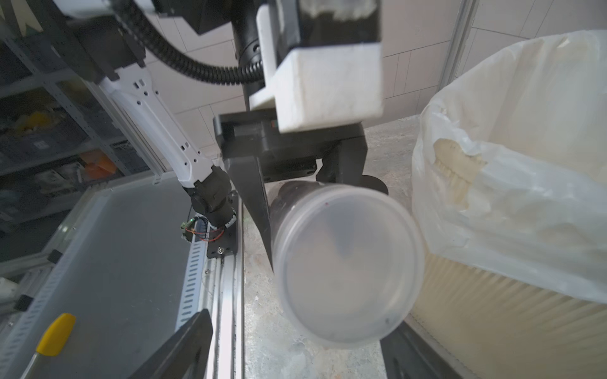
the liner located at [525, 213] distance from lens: 4.5 in
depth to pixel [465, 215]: 5.7 in
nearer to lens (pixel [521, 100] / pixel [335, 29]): pixel [335, 29]
